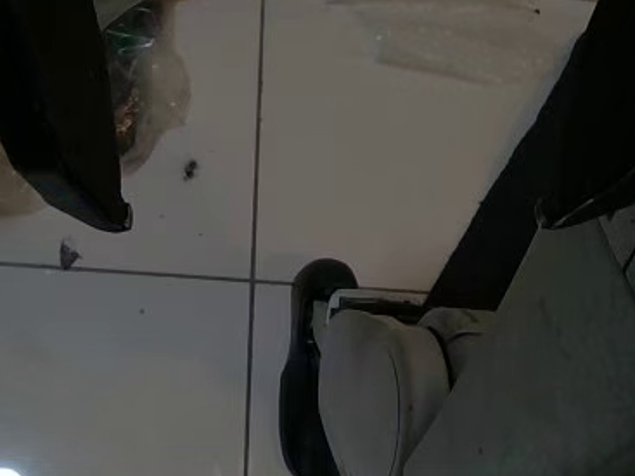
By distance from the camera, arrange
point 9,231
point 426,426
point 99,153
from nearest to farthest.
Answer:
point 99,153, point 426,426, point 9,231

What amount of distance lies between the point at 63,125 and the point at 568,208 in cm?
7.4

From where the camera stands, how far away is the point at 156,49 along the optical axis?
2.183 feet

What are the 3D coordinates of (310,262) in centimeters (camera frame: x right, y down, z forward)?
(-0.7, 2.4, 63.5)

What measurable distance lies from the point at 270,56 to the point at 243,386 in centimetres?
33.0

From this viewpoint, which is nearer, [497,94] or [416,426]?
[416,426]

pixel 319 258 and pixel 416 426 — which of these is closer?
pixel 416 426

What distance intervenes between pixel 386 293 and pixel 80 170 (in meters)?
0.564

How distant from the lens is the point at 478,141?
71.2cm

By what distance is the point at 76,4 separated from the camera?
90mm

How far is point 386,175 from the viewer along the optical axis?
682mm

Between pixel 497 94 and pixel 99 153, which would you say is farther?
pixel 497 94

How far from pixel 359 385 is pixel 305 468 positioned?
10.13 inches

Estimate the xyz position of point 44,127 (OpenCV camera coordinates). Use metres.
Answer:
(-0.033, -0.013, 0.082)

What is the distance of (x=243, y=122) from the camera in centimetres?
66.7

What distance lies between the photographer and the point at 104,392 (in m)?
0.557

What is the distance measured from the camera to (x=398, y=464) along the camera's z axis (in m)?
0.271

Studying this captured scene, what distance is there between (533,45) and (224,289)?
0.430 m

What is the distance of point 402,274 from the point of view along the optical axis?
653mm

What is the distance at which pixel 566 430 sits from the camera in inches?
6.10

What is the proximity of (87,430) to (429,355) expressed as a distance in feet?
1.204

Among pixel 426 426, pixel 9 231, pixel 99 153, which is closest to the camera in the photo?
pixel 99 153

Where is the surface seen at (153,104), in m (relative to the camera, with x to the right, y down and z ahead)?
(-0.154, -0.123, 0.646)
